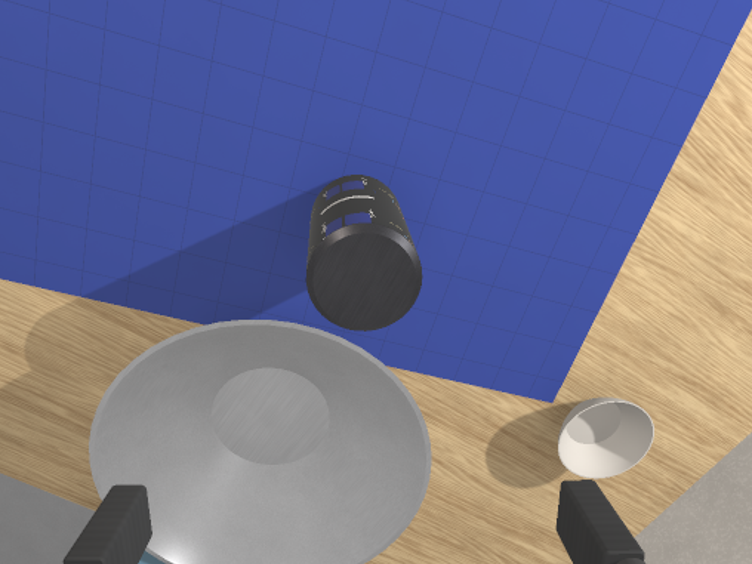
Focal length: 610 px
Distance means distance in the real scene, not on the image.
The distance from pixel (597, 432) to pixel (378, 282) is 12.0 inches.
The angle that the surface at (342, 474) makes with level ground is 40 degrees.
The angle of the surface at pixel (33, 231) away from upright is 90 degrees.
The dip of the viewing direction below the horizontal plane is 67 degrees.
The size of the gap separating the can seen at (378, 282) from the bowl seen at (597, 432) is 8.0 inches.
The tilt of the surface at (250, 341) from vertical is 48 degrees.
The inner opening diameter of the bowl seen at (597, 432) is 3.1 inches.
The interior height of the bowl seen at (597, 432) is 1.1 inches.
